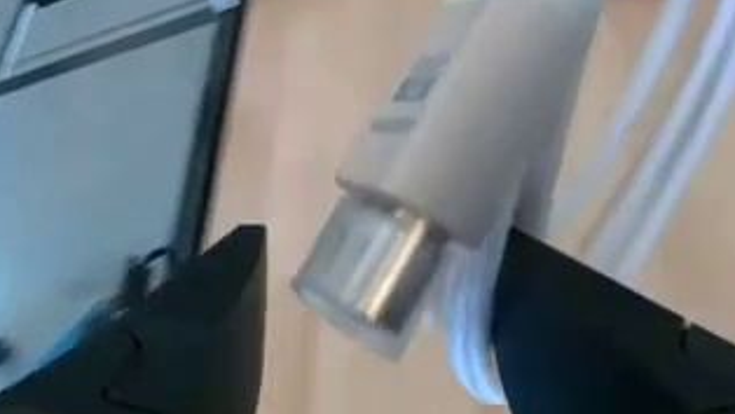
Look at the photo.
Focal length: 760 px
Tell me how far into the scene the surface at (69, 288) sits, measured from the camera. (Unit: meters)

Roughly 1.780 meters

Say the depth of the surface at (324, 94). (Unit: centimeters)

Roughly 53.4 centimeters

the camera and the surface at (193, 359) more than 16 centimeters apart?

No

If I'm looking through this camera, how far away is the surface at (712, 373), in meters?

Roughly 0.069 meters

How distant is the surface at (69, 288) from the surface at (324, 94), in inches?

Roughly 56.8 inches

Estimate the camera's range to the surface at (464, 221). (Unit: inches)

Roughly 3.8 inches

